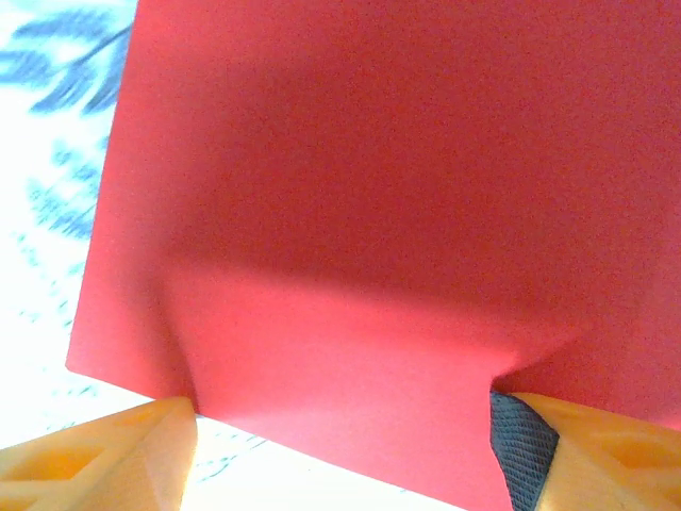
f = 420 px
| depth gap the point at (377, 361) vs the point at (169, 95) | 2.0 centimetres. |
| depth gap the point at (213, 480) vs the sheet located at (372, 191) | 3.4 centimetres. |
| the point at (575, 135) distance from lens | 6.7 centimetres. |
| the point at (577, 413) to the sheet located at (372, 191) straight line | 5.6 centimetres. |
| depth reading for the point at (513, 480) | 8.6 centimetres. |
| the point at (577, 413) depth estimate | 7.7 centimetres. |
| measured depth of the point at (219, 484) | 10.7 centimetres. |
